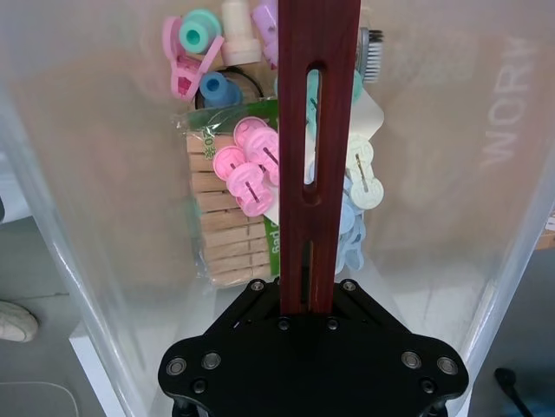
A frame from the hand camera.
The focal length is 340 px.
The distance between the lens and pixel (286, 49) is 3.5 inches.
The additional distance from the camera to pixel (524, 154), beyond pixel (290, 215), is 10.3 inches.
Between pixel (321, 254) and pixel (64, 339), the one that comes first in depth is pixel (321, 254).
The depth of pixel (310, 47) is 3.5 inches.
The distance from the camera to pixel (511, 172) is 15.0 inches.
